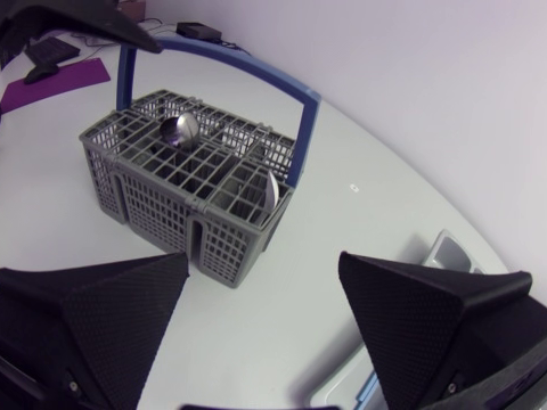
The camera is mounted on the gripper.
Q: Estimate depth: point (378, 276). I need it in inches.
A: 3.0
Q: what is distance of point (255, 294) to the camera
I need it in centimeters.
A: 28.4
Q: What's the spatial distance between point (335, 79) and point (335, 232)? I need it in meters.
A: 0.537
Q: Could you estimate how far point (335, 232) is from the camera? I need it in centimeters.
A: 38.4
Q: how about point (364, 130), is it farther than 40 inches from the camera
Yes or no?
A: no
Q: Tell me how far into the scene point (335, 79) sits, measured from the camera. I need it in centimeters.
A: 70.3
